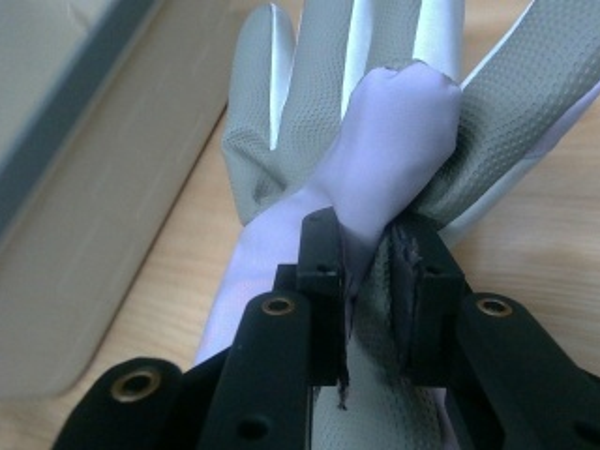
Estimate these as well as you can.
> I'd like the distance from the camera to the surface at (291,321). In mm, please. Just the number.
67
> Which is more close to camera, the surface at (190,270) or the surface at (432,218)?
surface at (432,218)
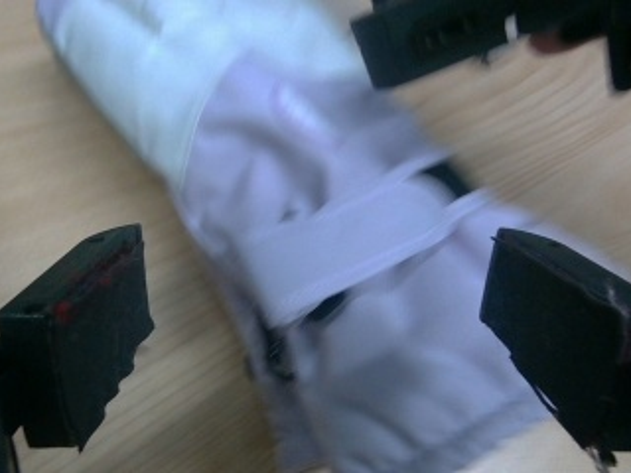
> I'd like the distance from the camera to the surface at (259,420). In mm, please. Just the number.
160
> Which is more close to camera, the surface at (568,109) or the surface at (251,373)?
surface at (251,373)
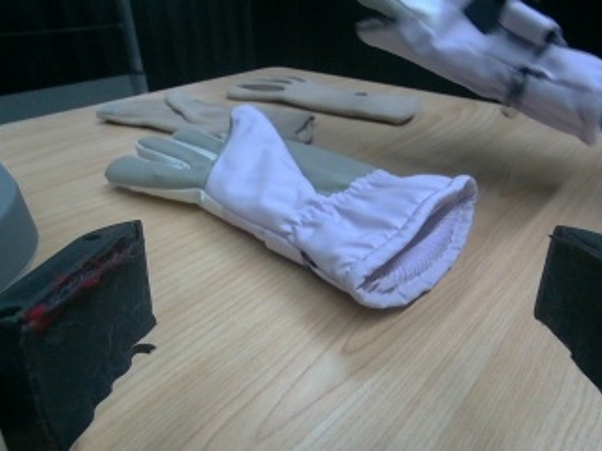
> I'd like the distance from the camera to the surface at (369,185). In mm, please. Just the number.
221
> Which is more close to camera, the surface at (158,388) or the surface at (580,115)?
surface at (158,388)
